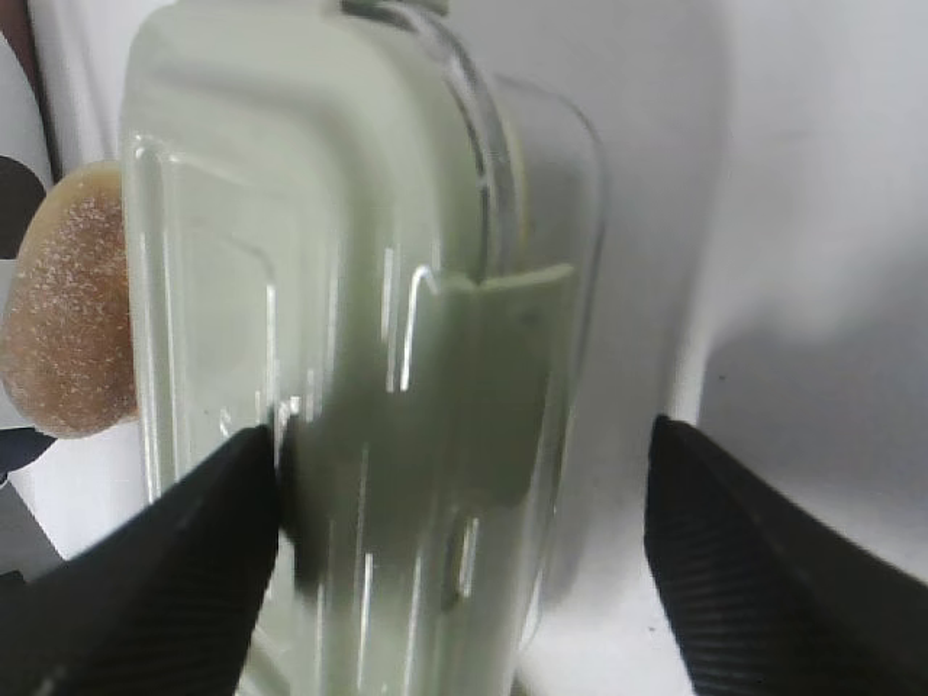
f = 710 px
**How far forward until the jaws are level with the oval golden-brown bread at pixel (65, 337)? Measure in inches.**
4.6 inches

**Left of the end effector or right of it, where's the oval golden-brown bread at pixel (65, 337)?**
left

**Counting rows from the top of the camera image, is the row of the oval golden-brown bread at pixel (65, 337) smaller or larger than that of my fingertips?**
smaller

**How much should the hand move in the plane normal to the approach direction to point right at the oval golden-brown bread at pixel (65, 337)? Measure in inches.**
5.1 inches left, 1.2 inches down

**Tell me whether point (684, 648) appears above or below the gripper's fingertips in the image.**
below

